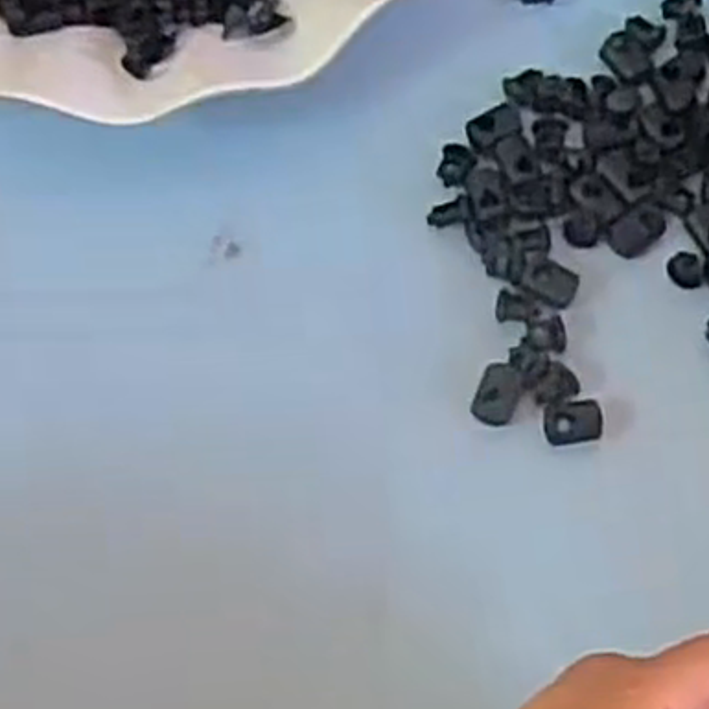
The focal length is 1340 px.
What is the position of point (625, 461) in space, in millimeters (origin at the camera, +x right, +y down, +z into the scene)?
(70, 28, 341)

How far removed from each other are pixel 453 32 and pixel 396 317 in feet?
0.29

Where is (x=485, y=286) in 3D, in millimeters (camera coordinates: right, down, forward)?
(35, -18, 357)

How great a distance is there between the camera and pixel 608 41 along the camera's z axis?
380 mm

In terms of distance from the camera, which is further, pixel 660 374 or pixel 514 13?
pixel 514 13

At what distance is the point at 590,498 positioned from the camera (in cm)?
33.9

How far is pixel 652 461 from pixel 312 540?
0.295 ft

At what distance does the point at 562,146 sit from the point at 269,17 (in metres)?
0.09

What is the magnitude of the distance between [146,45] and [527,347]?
5.23 inches

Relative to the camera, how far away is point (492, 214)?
0.36m

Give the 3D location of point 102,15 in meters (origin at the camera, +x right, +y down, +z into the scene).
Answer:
(-0.069, -0.094, 0.382)

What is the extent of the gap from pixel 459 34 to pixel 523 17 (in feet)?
0.07

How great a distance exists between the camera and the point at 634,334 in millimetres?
351

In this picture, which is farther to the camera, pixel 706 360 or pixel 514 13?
pixel 514 13

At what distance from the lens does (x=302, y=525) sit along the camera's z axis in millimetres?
342

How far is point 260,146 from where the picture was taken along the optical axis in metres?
0.37

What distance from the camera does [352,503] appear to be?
1.124ft

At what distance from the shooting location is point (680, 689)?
0.846ft

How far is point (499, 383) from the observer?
346 mm
